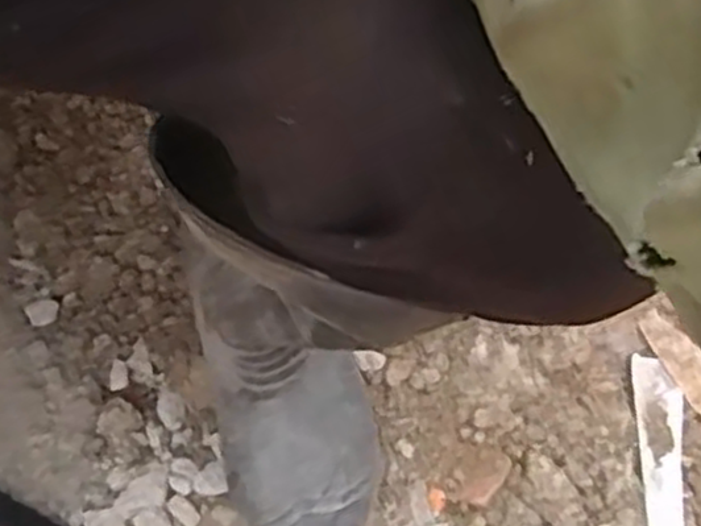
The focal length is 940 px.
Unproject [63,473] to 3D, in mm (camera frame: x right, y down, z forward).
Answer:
(-203, 149, 659)

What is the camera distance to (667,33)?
0.432 ft

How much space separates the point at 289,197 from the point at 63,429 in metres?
0.446

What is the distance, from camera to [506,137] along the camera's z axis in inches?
8.56

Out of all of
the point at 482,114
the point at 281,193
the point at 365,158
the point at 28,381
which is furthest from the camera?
the point at 28,381

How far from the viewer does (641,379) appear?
2.198 ft

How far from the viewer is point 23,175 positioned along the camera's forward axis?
2.370ft

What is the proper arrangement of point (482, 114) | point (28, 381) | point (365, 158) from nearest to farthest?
point (482, 114) < point (365, 158) < point (28, 381)

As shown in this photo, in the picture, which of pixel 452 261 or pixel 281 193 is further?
pixel 281 193

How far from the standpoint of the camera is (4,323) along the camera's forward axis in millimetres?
685

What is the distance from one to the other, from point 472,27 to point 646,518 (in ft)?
1.671

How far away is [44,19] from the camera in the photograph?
1.238ft

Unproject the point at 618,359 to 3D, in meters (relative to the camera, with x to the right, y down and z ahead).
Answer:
(0.190, 0.068, 0.674)

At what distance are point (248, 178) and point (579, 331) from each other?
0.427 m

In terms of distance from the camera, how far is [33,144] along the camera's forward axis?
28.74 inches

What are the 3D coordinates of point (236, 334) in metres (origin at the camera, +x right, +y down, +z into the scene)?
(-0.066, 0.041, 0.543)

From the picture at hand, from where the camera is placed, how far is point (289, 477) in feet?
2.012

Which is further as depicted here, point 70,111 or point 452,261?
point 70,111

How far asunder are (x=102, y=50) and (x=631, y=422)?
1.489 feet

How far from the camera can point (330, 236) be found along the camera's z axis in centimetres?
27.8

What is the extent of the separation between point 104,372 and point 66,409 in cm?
3.8

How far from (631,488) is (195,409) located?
12.14 inches

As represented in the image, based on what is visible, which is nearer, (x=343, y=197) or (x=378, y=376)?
(x=343, y=197)
